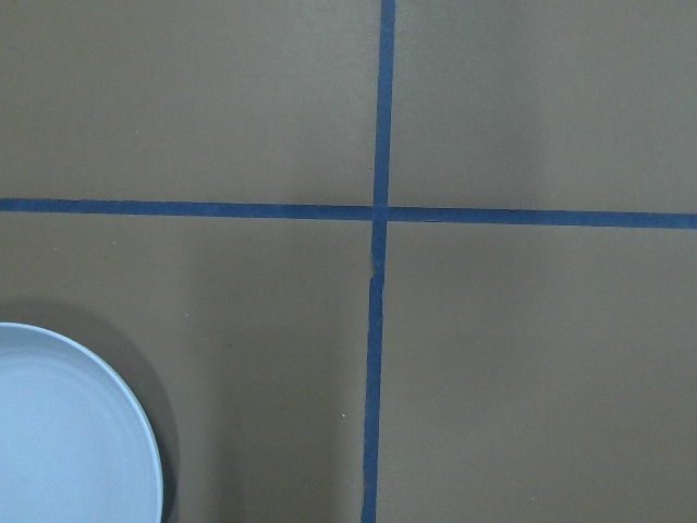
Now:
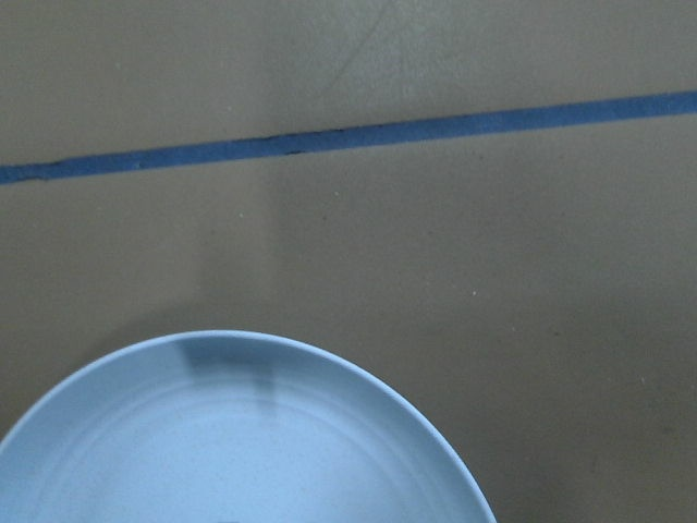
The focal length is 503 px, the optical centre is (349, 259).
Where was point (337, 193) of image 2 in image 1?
[114, 242]
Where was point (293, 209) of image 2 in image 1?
[87, 249]
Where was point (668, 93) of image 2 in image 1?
[317, 204]
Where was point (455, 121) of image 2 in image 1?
[190, 206]
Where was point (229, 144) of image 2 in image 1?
[52, 202]
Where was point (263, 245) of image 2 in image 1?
[66, 269]
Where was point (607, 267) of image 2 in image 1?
[265, 307]
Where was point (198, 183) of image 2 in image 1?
[31, 225]
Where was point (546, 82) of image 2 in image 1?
[247, 188]
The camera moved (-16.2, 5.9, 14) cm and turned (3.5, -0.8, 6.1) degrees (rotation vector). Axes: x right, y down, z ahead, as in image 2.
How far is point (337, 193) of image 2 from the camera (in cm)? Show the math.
Match in image 1: (114, 242)
Lens distortion: small
Without the rotation = (114, 242) rotated by (-3.5, 0.8, -6.1) degrees = (123, 297)
Disparity in x = 123 − 337 = -214 px
Pixels from centre = 123 − 349 = -226 px
Depth = (focal length × move right − pixels from centre × move ahead) / disparity = (503 × (-16.2) − (-226) × 14) / (-214) = (-8148.6 − (-3164)) / (-214) = -4984.6 / (-214) = 23.3 cm
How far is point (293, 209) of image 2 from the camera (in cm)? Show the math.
Match in image 1: (87, 249)
Lens distortion: small
Without the rotation = (87, 249) rotated by (-3.5, 0.8, -6.1) degrees = (97, 307)
Disparity in x = 97 − 293 = -196 px
Pixels from centre = 97 − 349 = -252 px
Depth = (focal length × move right − pixels from centre × move ahead) / disparity = (503 × (-16.2) − (-252) × 14) / (-196) = (-8148.6 − (-3528)) / (-196) = -4620.6 / (-196) = 23.6 cm
